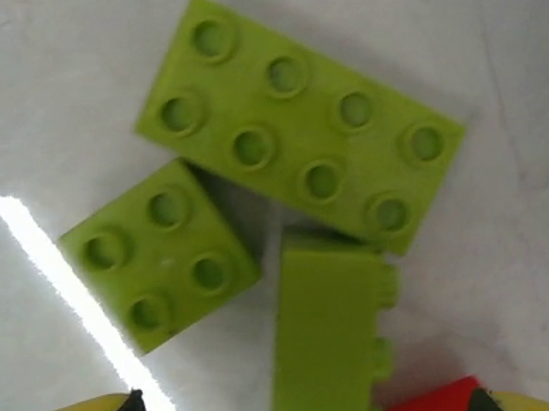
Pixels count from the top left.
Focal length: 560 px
Prompt: In this image, would the green two-by-four at x=301, y=139 be right or left of the green two-by-two at x=163, y=250? Format: JSON
Response: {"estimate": "right"}

Prompt: As the frame is displayed, does the green two-by-two at x=163, y=250 sit down or up from the green two-by-four at x=301, y=139? Format: JSON
Response: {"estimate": "down"}

Prompt: Is the green two-by-two at x=163, y=250 narrow enough to grasp if the fingers open to 0.014 metres? Format: JSON
Response: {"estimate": false}

